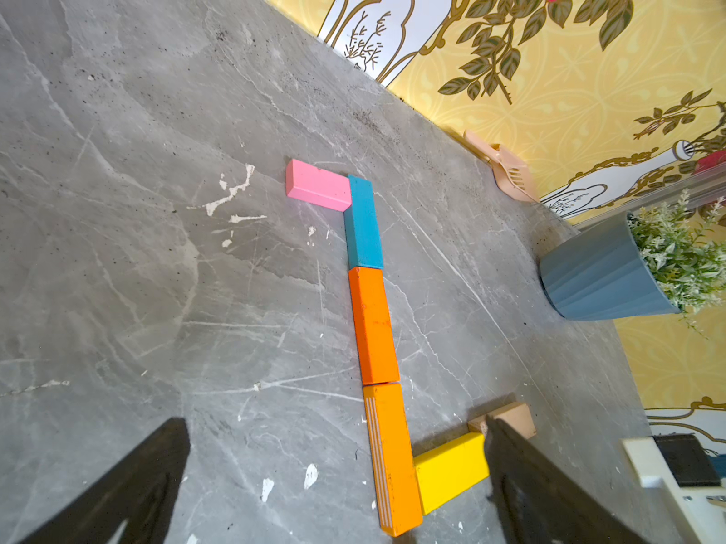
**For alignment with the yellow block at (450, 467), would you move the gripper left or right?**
Right.

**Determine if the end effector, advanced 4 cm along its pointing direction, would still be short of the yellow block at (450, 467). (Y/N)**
Y.

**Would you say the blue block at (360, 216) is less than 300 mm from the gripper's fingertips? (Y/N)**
Y.

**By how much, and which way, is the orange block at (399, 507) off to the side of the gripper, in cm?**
Right: 4.6 cm.

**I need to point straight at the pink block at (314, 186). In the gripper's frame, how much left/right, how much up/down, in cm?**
Left: 1.4 cm; up: 2.5 cm.

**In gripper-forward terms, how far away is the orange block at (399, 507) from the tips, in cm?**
5.2 cm.

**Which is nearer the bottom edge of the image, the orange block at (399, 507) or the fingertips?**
The orange block at (399, 507).

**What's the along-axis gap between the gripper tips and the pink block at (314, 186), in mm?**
202 mm.

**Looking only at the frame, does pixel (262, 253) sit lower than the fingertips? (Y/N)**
N.

